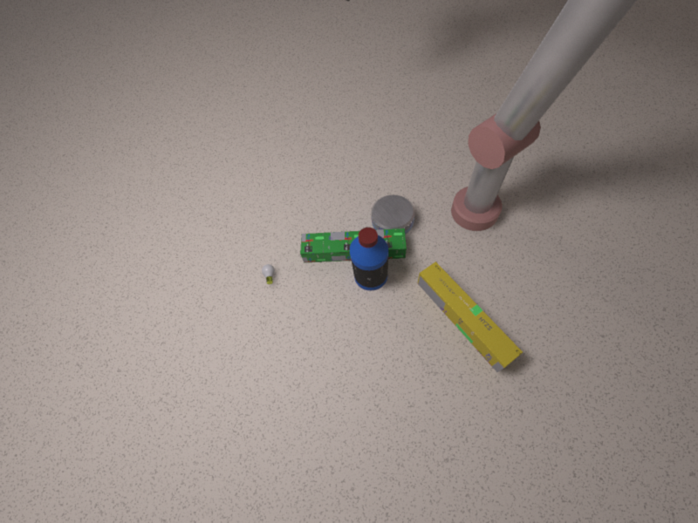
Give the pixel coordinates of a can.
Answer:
[393,213]

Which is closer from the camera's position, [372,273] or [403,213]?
[372,273]

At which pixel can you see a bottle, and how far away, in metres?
[369,260], 0.555 metres

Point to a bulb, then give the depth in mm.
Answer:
(268, 273), 660 mm

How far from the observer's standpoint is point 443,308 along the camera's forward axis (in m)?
0.602

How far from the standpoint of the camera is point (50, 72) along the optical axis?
1.078 metres

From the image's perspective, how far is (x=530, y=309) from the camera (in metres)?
0.606

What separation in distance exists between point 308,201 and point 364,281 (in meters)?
0.244

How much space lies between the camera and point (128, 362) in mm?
624

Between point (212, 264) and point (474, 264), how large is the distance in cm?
50.7

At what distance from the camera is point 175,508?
51.4 cm

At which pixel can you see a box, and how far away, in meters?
(468, 317), 0.562 meters

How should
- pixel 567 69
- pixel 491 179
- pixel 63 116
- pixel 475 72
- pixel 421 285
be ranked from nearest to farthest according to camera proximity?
1. pixel 567 69
2. pixel 491 179
3. pixel 421 285
4. pixel 475 72
5. pixel 63 116

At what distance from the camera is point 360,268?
573 millimetres

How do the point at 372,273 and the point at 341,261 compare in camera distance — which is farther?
the point at 341,261

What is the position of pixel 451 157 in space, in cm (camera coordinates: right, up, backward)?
(22.7, 23.0, -78.0)

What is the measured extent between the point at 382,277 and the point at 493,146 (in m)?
0.268

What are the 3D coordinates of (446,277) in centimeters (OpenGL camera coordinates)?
(16.5, -2.7, -59.7)

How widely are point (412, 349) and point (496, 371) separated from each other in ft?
0.444

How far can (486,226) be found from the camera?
2.196 feet

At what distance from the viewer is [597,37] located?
347mm
